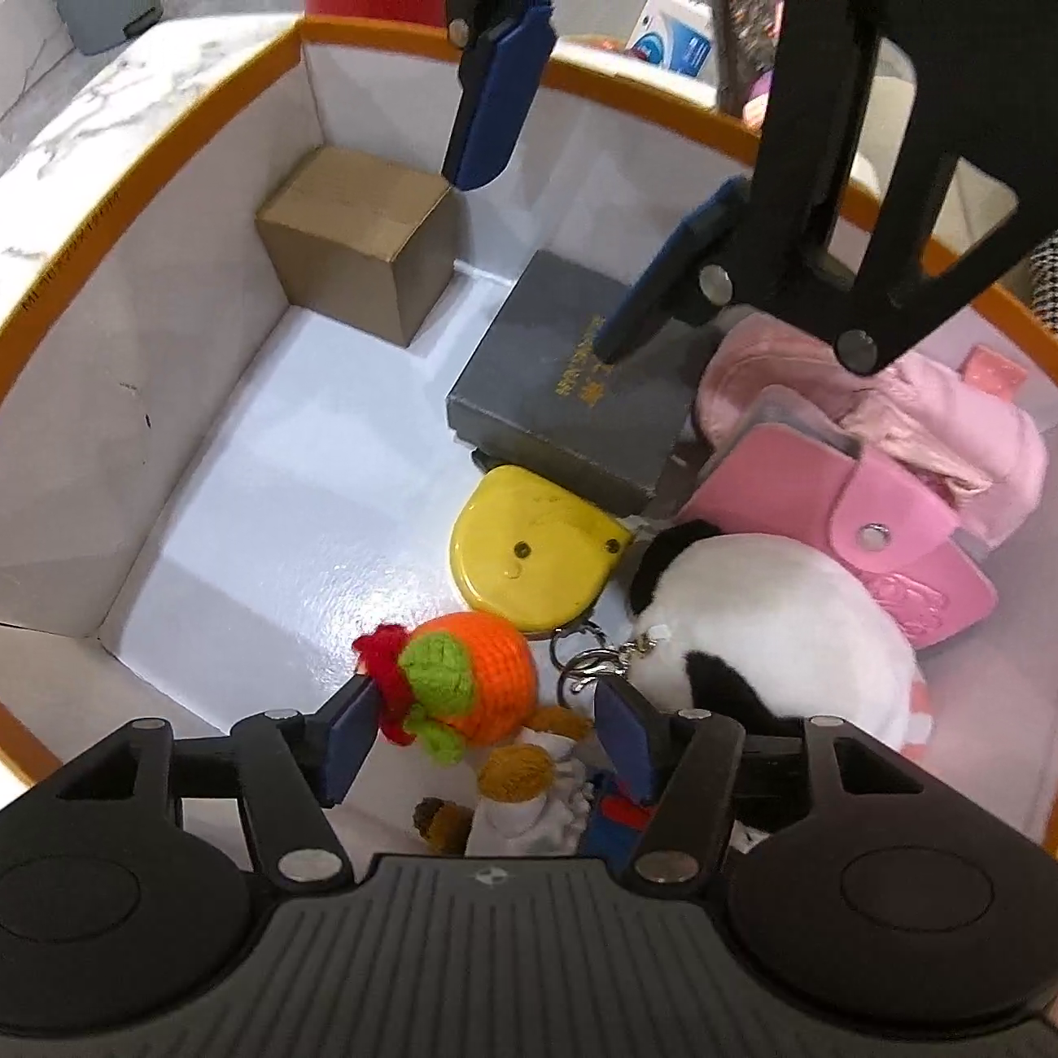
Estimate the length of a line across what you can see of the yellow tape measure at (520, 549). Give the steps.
Actual span ≈ 4.7 cm
Endpoints: (458, 514), (599, 594)
Span in pixels = √((599 − 458)² + (594 − 514)²) = 162 px
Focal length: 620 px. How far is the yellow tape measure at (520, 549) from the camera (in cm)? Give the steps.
Depth = focal length × actual span ÷ span in pixels = 620 × 4.7 ÷ 162 = 18.0 cm
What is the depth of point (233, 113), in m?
0.129
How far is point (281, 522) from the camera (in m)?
0.193
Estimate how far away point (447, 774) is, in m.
0.177
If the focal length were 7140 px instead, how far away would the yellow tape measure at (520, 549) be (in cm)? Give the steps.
Depth = focal length × actual span ÷ span in pixels = 7140 × 4.7 ÷ 162 = 207.1 cm
